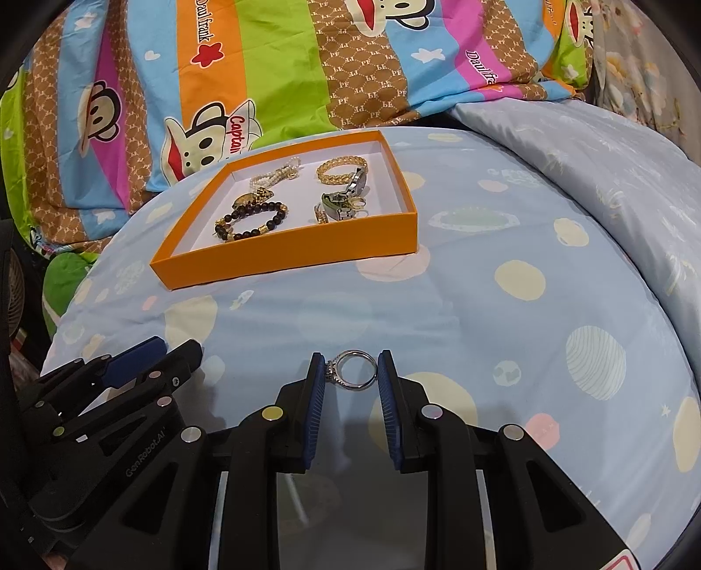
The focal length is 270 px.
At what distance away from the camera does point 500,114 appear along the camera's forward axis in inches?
11.72

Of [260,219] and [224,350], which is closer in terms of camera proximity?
[224,350]

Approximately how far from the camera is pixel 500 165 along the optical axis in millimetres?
254

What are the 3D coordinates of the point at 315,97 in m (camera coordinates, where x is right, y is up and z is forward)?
(-0.067, 0.355, 0.392)

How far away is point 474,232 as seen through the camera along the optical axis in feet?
0.598

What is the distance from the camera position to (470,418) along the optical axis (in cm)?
10.4

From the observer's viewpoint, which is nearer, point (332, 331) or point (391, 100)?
point (332, 331)

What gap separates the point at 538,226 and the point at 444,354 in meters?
0.144

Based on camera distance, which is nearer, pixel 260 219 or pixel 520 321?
pixel 520 321

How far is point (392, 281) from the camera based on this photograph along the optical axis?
0.164 m

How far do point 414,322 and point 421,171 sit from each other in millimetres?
191

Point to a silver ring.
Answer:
(356, 369)

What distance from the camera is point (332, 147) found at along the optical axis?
306 mm

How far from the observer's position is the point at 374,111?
388mm

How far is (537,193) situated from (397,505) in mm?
279

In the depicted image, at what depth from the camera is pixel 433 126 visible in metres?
0.396

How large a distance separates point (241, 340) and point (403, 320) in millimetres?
96

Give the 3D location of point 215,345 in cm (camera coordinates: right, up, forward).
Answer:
(-8.6, -3.2, 15.4)
